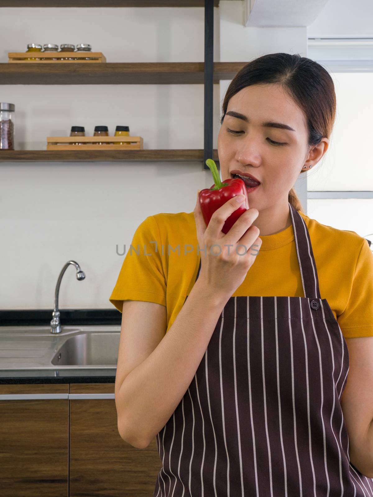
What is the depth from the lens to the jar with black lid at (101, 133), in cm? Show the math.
Edge pixels: (100, 125), (100, 145)
Real size across the view ~ 8.8 cm
Apparent size = 145 - 125 = 20 px
Focal length ~ 460 px
Distance = focal length * real size / apparent size = 460 * 8.8 / 20 = 202.4 cm
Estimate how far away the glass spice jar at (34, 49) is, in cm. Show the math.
Edge pixels: (26, 50), (41, 50)
Real size across the view ~ 6.8 cm
Apparent size = 41 - 26 = 15 px
Distance = focal length * real size / apparent size = 460 * 6.8 / 15 = 208.5 cm
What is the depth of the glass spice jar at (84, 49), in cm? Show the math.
Edge pixels: (83, 43), (83, 59)
Real size across the view ~ 7.3 cm
Apparent size = 59 - 43 = 16 px
Distance = focal length * real size / apparent size = 460 * 7.3 / 16 = 209.9 cm
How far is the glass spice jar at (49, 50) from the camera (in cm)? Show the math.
Edge pixels: (50, 43), (50, 60)
Real size across the view ~ 7.5 cm
Apparent size = 60 - 43 = 17 px
Distance = focal length * real size / apparent size = 460 * 7.5 / 17 = 202.9 cm
